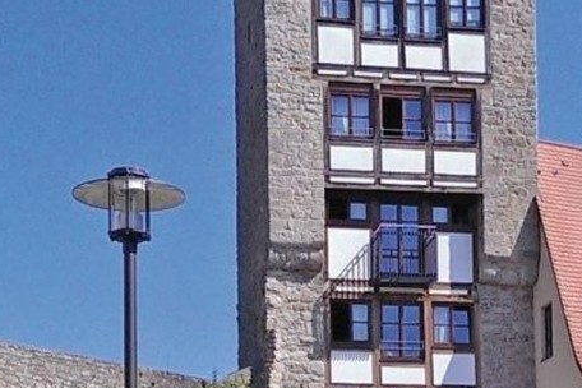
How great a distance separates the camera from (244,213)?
33.3m

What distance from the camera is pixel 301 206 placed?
99.8 ft

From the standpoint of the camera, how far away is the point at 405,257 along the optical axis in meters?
30.7

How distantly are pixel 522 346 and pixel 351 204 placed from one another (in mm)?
3748

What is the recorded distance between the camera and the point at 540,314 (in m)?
31.1

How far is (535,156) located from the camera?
31679 mm

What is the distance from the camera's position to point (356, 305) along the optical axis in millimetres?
30551

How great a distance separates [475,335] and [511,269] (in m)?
1.27

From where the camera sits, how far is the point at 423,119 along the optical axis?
31.0m

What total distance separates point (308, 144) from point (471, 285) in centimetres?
362

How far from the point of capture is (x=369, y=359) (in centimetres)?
3033

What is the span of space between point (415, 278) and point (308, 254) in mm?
1843

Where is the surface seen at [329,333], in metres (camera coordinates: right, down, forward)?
(0.64, 2.29, 30.38)

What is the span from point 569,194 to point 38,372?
10565 millimetres

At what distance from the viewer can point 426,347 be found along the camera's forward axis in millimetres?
30592

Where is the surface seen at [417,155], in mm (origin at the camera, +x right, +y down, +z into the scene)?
(2102, -645, 30782)

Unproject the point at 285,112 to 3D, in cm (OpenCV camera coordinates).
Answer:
(-9, -133, 3066)

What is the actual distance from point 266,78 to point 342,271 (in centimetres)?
342
